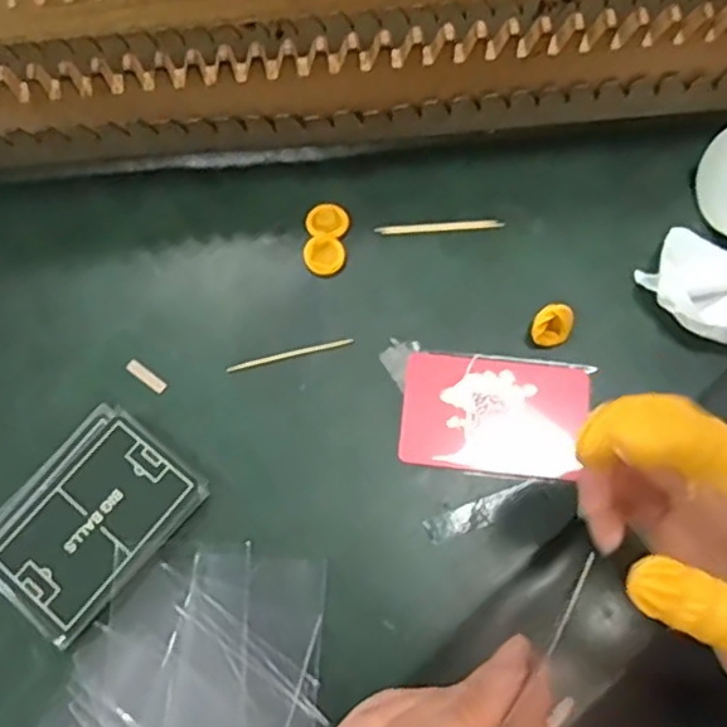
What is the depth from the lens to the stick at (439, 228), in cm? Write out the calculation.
Edge pixels: (374, 232), (504, 223)
Actual size across the view ≈ 6.7 cm
Size in the image = √((504 − 374)² + (232 − 223)²) = 130 px
Focal length ≈ 720 px
Depth = focal length × actual size ÷ size in the image = 720 × 6.7 ÷ 130 = 37.1 cm
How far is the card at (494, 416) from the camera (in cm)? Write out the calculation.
Edge pixels: (402, 399), (587, 417)
Actual size across the view ≈ 8.7 cm
Size in the image = √((587 − 402)² + (417 − 399)²) = 186 px
Depth = focal length × actual size ÷ size in the image = 720 × 8.7 ÷ 186 = 33.7 cm
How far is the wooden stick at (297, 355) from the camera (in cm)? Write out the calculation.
Edge pixels: (225, 370), (354, 339)
Actual size across the view ≈ 6.4 cm
Size in the image = √((354 − 225)² + (370 − 339)²) = 133 px
Depth = focal length × actual size ÷ size in the image = 720 × 6.4 ÷ 133 = 34.6 cm
